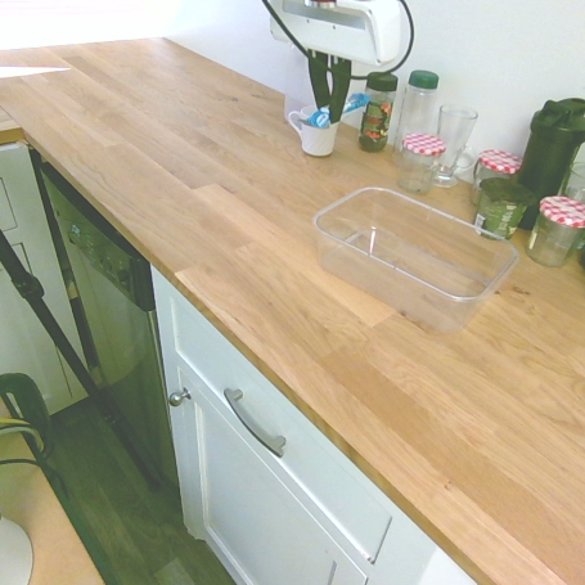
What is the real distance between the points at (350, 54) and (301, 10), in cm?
9.5
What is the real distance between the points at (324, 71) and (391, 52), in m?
0.118
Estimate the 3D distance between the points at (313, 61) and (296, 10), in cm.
6.6
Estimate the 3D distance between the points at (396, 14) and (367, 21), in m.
0.038
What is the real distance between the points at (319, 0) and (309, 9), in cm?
4.0
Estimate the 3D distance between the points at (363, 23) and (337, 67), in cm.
7.7
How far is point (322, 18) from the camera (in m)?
0.649
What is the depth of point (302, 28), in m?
0.679
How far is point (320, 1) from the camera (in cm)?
62.3
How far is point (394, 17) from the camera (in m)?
0.606
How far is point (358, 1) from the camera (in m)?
0.590
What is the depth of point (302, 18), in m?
0.670
